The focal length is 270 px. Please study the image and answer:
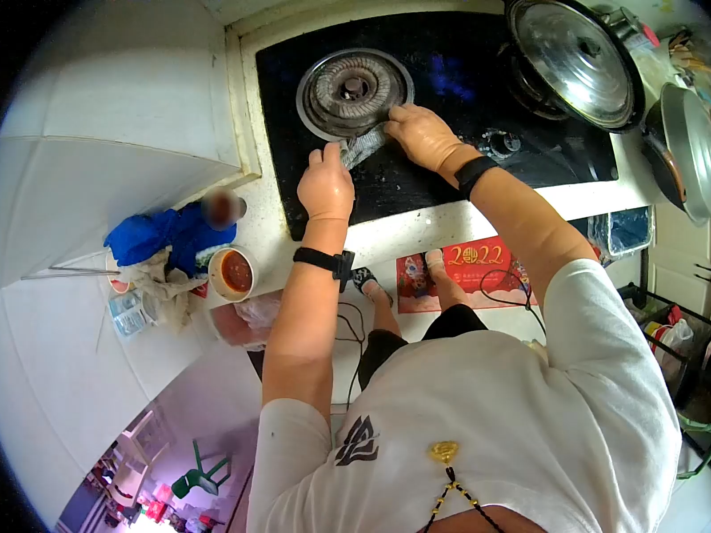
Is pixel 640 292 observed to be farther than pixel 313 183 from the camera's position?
Yes

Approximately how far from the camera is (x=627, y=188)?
15.79 inches

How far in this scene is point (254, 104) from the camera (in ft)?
1.489

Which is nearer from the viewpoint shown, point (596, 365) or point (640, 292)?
point (596, 365)

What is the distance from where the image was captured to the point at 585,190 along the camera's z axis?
419 millimetres

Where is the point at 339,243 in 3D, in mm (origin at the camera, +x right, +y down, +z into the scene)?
(-24, -34, 405)

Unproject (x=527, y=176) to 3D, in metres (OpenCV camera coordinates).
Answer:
(0.332, -0.186, 0.440)

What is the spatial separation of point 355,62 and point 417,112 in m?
0.172

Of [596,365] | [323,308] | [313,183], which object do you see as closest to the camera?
[596,365]

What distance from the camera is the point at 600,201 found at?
1.373 feet

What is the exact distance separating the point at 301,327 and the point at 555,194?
0.537 meters

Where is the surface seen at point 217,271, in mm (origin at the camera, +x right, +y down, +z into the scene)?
(-274, 5, 495)

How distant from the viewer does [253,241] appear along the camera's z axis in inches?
19.99

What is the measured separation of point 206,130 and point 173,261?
27.9 centimetres

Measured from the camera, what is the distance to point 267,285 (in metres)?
0.514

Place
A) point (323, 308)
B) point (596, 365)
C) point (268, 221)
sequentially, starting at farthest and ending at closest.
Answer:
point (268, 221), point (323, 308), point (596, 365)

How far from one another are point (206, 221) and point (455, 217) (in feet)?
1.518

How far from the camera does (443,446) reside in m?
0.168

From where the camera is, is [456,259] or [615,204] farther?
[456,259]

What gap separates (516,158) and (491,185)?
8.57 inches

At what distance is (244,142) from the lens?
436mm

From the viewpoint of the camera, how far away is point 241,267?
0.510 m

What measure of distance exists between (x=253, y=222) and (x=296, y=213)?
0.097 metres
